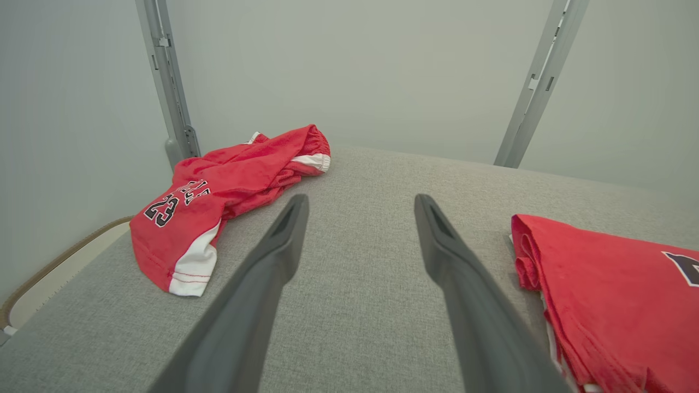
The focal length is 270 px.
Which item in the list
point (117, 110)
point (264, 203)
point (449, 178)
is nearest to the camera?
point (264, 203)

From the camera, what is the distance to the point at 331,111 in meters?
0.767

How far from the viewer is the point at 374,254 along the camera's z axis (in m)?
0.262

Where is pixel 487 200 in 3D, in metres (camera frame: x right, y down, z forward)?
(0.188, 0.017, 0.358)

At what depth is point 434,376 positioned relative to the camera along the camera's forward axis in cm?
18.1

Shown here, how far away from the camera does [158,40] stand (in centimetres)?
65.4

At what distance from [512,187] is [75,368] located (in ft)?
1.676

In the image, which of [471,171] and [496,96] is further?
[496,96]

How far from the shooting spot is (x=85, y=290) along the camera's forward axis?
0.738 feet

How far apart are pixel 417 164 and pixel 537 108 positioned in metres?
0.480

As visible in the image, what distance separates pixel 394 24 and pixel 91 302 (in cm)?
72.8

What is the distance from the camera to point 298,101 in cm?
76.7

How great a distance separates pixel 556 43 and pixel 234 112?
2.864 ft

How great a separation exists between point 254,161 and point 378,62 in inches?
19.69

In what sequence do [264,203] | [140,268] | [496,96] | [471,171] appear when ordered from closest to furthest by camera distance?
[140,268], [264,203], [471,171], [496,96]

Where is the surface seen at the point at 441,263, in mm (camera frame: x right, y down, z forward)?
(28, 22, 79)

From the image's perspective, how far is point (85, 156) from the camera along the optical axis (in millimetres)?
514

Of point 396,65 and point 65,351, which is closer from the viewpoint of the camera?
point 65,351

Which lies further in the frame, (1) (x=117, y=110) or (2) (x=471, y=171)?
(1) (x=117, y=110)

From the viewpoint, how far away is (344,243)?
0.273 meters

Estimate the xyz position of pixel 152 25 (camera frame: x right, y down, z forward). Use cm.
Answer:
(-48.4, -40.1, 63.2)

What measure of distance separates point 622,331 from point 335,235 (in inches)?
9.56

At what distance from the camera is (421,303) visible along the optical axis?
0.223m
